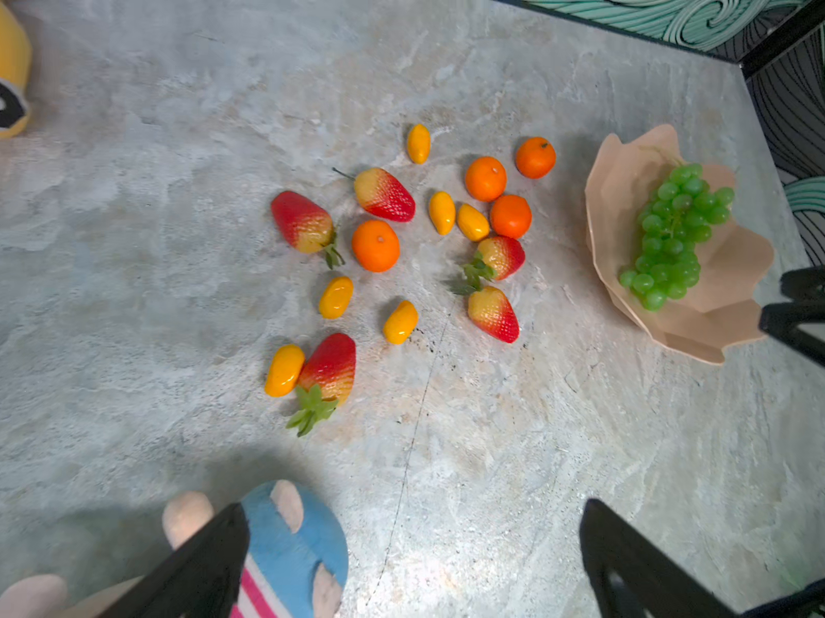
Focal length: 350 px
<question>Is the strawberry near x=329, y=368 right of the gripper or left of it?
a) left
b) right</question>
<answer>a)</answer>
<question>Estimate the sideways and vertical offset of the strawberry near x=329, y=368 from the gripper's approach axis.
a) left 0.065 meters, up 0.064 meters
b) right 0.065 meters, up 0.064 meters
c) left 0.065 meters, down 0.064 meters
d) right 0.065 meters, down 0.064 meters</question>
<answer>c)</answer>
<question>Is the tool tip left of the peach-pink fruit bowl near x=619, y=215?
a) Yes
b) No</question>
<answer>a)</answer>
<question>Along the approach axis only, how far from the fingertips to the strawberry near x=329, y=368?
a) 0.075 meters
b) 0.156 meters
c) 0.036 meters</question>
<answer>b)</answer>
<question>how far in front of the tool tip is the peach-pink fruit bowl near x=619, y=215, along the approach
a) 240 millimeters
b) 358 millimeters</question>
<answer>b)</answer>
